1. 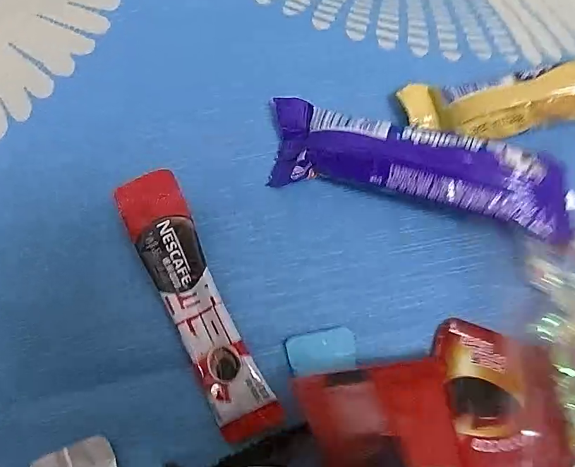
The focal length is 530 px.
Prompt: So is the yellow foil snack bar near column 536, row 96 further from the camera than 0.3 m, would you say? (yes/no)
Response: No.

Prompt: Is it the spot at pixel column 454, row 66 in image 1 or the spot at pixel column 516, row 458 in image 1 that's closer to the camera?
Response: spot at pixel column 516, row 458 in image 1

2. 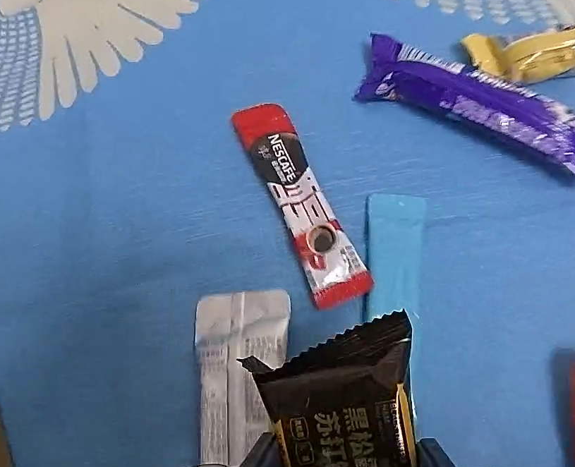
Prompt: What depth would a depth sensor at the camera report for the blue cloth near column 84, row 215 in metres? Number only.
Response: 0.236

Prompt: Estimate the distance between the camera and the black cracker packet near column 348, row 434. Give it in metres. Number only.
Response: 0.127

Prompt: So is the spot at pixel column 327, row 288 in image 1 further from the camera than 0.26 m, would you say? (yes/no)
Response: No.

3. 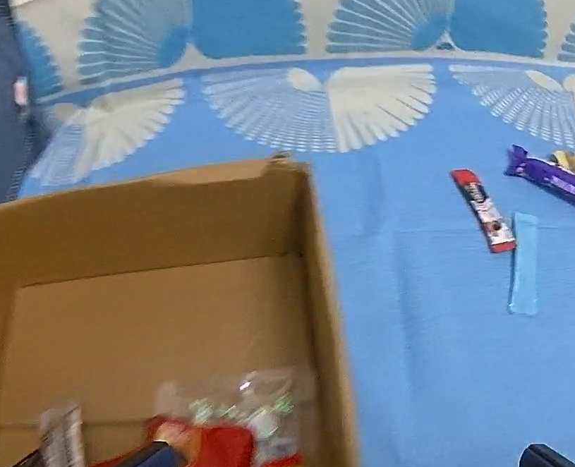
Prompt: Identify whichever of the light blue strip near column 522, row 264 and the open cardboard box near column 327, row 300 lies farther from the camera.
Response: light blue strip

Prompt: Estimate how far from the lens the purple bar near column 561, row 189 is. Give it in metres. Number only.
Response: 0.463

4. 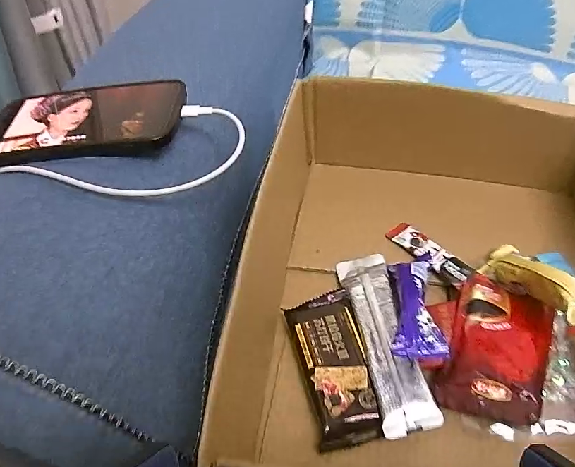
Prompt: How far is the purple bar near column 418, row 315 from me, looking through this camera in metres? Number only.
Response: 0.334

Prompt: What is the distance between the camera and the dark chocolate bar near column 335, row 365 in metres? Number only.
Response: 0.349

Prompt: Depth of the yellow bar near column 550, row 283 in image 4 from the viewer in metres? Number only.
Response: 0.329

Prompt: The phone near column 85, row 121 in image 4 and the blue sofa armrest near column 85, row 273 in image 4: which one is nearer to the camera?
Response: blue sofa armrest

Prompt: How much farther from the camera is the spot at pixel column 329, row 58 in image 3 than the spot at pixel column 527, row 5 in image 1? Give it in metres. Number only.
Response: 0.366

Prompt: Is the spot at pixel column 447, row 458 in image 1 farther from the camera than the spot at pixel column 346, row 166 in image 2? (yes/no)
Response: No.

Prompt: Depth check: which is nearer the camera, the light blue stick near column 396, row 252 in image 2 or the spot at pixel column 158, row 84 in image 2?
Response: light blue stick near column 396, row 252 in image 2

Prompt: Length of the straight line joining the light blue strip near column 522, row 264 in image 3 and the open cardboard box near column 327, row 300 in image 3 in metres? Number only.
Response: 0.231

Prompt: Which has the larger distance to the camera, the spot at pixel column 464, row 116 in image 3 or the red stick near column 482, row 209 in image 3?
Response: spot at pixel column 464, row 116 in image 3

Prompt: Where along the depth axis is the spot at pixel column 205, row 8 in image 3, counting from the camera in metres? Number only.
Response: 0.557

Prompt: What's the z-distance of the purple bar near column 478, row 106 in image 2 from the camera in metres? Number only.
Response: 0.216

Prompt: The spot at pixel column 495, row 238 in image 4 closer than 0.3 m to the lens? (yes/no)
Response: No.

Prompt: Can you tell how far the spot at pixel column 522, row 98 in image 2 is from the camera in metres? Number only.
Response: 0.212

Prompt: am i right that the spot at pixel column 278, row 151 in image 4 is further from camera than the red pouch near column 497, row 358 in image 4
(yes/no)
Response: Yes.

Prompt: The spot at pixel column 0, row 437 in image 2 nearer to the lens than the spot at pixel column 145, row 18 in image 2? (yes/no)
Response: Yes.

